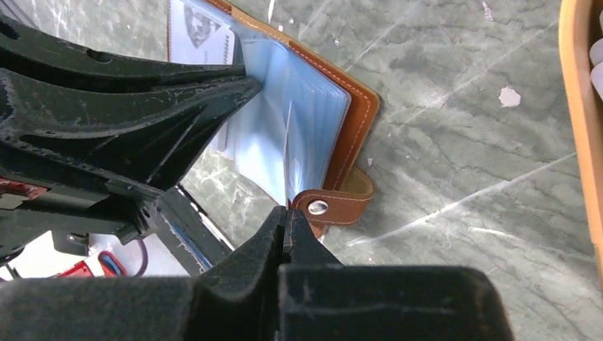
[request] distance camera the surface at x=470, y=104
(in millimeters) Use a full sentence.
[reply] The camera sees the surface at x=470, y=104 at a depth of 133 millimeters.
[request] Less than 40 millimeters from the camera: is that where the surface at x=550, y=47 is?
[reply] no
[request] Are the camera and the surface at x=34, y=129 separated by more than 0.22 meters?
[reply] no
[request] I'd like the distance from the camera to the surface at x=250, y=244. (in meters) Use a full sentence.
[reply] From where the picture was taken, the surface at x=250, y=244 is about 0.103 meters away.
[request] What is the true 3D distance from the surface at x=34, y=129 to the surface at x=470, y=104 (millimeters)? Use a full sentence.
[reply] The Euclidean distance from the surface at x=34, y=129 to the surface at x=470, y=104 measures 146 millimeters.
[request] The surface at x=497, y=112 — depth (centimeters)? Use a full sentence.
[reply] The surface at x=497, y=112 sits 12.8 centimeters from the camera.
